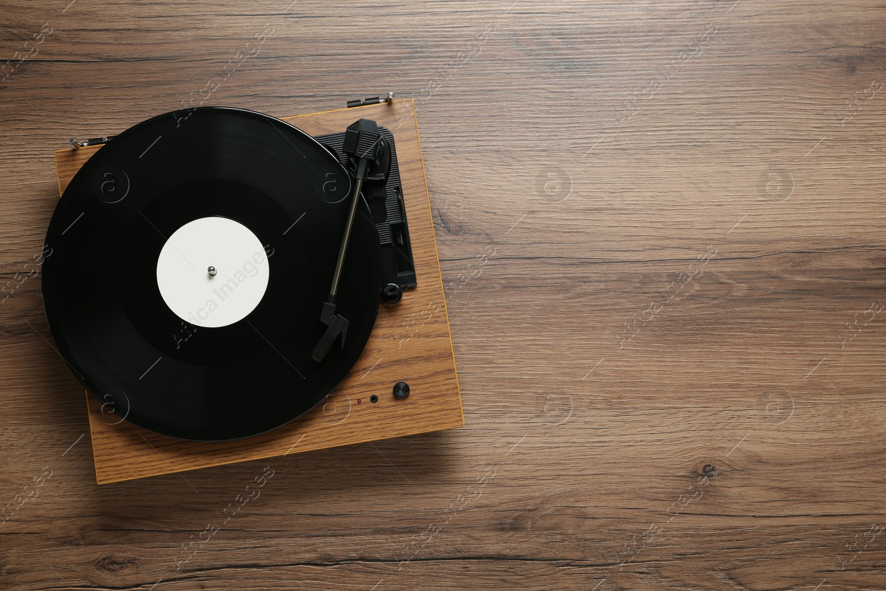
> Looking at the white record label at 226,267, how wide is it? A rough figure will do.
10 centimeters
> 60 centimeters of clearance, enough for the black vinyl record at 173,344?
Yes
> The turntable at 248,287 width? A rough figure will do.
35 centimeters
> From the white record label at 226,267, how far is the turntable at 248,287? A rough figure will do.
3 centimeters
